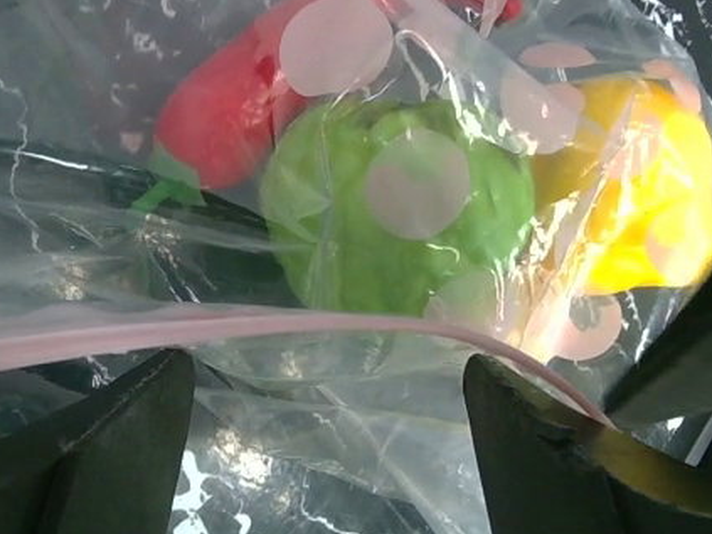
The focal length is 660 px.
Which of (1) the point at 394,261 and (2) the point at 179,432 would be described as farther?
(1) the point at 394,261

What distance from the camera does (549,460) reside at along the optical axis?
3.93 inches

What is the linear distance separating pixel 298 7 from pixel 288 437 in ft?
0.431

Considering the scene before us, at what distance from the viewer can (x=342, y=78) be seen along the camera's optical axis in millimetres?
175

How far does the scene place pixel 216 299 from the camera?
19.9 cm

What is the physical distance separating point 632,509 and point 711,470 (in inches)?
12.47

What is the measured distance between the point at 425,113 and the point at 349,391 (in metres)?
0.091

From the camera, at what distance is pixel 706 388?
0.423 ft

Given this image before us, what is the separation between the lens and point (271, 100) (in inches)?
7.01

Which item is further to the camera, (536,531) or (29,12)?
(29,12)

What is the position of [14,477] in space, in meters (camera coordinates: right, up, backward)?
(-0.039, -0.024, -0.073)

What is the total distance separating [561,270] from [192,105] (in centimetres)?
11.7

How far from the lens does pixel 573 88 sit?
0.201m

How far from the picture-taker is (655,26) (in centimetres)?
31.3

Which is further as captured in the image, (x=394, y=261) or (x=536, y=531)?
(x=394, y=261)

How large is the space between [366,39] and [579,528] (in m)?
0.135

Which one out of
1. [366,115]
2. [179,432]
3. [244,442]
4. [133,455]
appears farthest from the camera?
[244,442]

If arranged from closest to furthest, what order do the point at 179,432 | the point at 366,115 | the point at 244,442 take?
1. the point at 179,432
2. the point at 366,115
3. the point at 244,442

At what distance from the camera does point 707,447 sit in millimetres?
350

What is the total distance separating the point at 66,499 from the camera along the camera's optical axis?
76 mm

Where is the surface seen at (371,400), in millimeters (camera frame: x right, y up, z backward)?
(5, -44, -217)

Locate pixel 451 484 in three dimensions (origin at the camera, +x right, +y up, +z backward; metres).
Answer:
(0.035, -0.079, -0.238)

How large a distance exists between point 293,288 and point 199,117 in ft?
0.179
